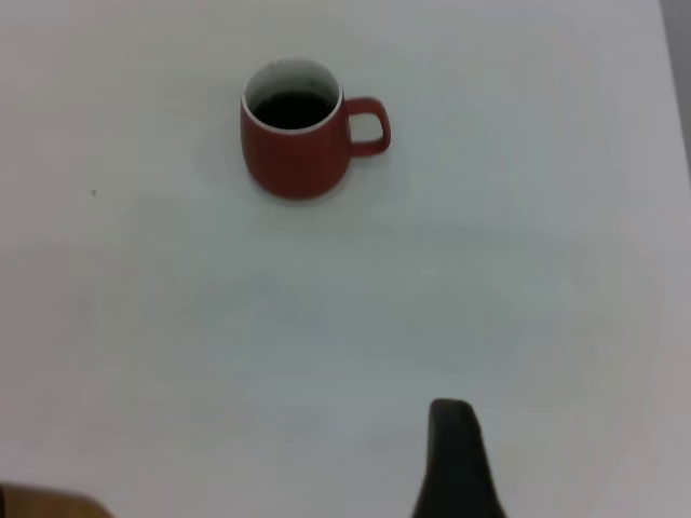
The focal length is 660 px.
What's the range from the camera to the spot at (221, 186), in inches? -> Around 23.1 inches.
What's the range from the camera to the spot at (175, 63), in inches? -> Around 25.9 inches.
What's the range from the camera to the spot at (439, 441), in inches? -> Around 4.3 inches.
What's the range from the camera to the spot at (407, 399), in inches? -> Around 19.5 inches.
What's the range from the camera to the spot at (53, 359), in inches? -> Around 19.7 inches.
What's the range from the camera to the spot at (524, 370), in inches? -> Around 20.1 inches.
